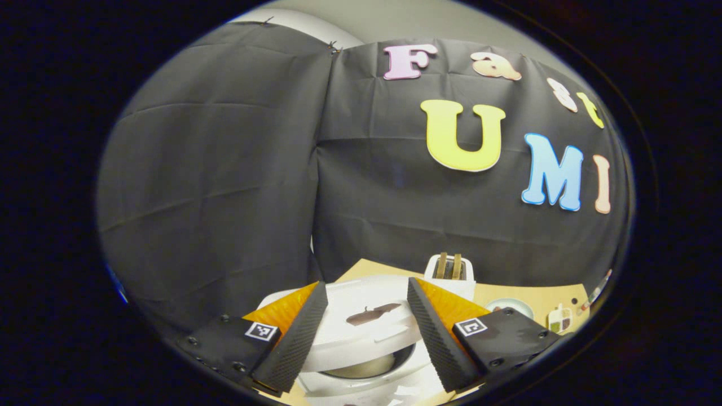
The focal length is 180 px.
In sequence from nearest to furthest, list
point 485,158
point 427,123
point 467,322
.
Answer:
point 467,322 → point 485,158 → point 427,123

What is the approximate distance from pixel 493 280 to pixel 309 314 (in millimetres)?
824

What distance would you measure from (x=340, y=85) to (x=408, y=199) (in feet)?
2.659

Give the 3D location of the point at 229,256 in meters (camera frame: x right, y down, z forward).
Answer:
(-0.565, 0.250, 0.589)

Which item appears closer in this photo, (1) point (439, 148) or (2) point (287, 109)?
(1) point (439, 148)

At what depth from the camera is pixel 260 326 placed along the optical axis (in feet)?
0.210

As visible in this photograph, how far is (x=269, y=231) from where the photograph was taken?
753mm

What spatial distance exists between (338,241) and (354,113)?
29.43 inches

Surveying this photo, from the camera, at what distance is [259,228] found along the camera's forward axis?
710 millimetres

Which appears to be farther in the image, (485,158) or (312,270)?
(312,270)

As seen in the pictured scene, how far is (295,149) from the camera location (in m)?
0.790

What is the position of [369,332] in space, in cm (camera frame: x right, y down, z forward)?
(0.6, 11.1, 10.6)

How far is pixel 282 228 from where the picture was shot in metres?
0.813

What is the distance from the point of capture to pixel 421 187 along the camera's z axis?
2.240 ft

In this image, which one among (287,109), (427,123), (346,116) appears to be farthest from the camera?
(346,116)

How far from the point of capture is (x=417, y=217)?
710mm

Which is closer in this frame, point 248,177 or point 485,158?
point 485,158

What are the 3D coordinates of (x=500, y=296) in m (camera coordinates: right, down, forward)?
(0.530, 0.394, 0.447)

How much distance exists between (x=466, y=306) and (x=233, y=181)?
2.545 feet

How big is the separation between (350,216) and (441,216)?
1.389ft

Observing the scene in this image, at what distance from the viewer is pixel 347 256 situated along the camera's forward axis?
0.914 metres

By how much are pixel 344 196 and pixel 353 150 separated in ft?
0.833

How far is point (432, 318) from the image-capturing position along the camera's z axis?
81 mm
